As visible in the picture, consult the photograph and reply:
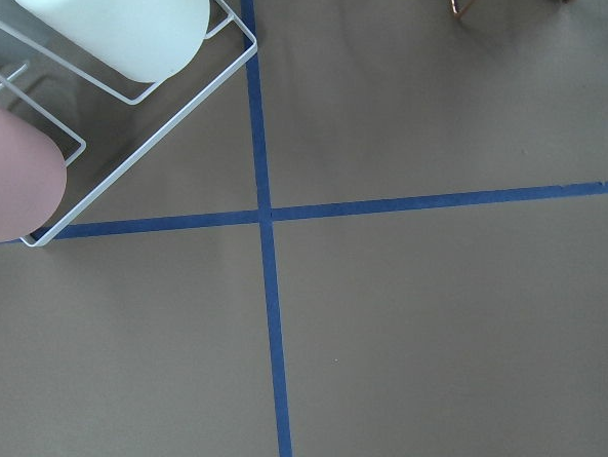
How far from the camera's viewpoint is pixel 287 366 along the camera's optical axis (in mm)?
367

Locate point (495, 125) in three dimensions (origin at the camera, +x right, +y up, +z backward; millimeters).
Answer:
(149, 80, -371)

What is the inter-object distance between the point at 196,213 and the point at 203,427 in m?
0.164

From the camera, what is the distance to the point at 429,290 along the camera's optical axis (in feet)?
1.213

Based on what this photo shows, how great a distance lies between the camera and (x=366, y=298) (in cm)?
36.8

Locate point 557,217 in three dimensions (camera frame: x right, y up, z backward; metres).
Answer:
(0.199, 0.009, -0.373)

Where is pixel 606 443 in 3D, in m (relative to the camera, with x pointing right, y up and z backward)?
(0.240, -0.170, -0.374)

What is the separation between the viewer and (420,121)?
0.369 metres

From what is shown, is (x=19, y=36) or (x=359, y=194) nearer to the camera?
(x=19, y=36)

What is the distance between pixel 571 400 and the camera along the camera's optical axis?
14.70 inches

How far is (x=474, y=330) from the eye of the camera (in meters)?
0.371

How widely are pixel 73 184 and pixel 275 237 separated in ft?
0.517

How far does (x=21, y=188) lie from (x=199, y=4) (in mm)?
144

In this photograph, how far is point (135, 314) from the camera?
36.3 cm

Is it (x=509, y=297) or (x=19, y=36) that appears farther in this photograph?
(x=509, y=297)

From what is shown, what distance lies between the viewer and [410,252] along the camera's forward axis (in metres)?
0.369

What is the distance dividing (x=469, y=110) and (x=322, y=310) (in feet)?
0.632

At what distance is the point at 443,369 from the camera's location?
370 mm

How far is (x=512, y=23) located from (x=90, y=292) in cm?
38.5

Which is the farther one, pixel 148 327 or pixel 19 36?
pixel 148 327
